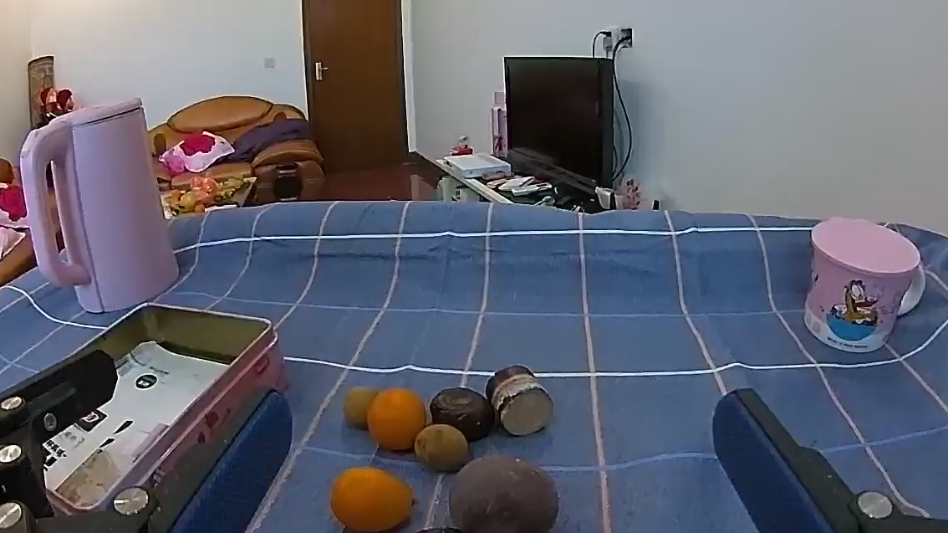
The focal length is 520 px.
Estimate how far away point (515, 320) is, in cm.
42.8
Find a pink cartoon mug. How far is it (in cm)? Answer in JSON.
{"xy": [868, 276], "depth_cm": 31.8}
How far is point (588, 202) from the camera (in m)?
1.702
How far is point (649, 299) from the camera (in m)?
0.447
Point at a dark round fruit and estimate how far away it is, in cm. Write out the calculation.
Position in the image: (463, 408)
Endpoints: (434, 396), (494, 427)
Size in the image = sqrt((494 - 434)^2 + (427 - 396)^2) = 68 px
Actual size ≈ 4.0 cm
Depth = focal length * actual size / size in the image = 520 * 4.0 / 68 = 30.6 cm
